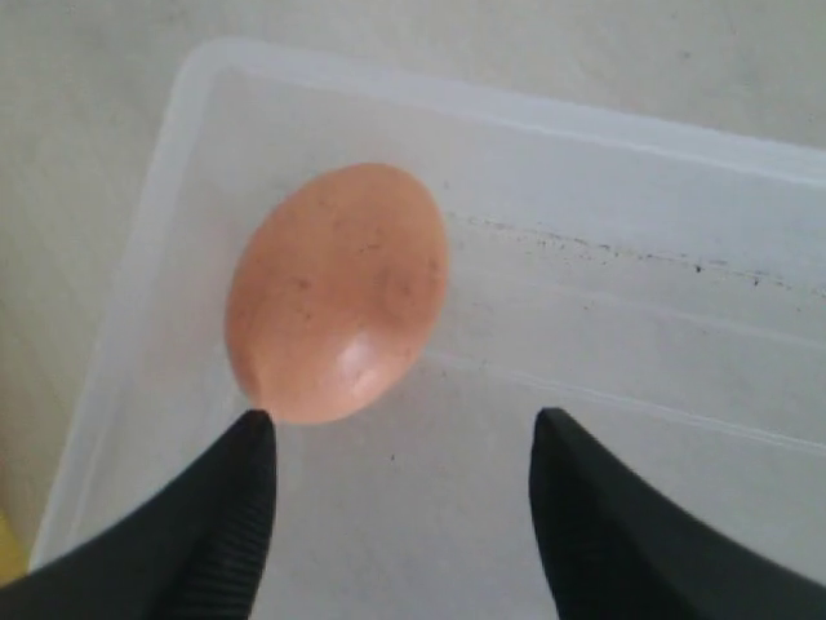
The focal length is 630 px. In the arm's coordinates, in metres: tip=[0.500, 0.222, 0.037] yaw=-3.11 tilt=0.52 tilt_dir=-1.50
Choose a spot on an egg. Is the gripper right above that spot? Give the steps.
Egg: pixel (340, 280)
Where the gripper would land: (409, 437)
Gap right in the picture ≈ -0.014 m
Gap up in the picture ≈ 0.031 m
Picture right, in the arm's axes = (cos(yaw), sin(yaw)) = (cos(-3.11), sin(-3.11)) = (-1.000, -0.032)
Picture up, in the arm's axes = (-sin(yaw), cos(yaw)) = (0.032, -1.000)
Move = gap right * picture right + gap up * picture up = -0.014 * (-1.000, -0.032) + 0.031 * (0.032, -1.000) = (0.015, -0.031) m
Goal = tip + move = (0.500, 0.222) + (0.015, -0.031) = (0.515, 0.191) m
Distance to move = sqrt(0.015^2 + (-0.031)^2) = 0.034 m
Lined up (within 0.02 m)? 0.034 >= 0.02, so no
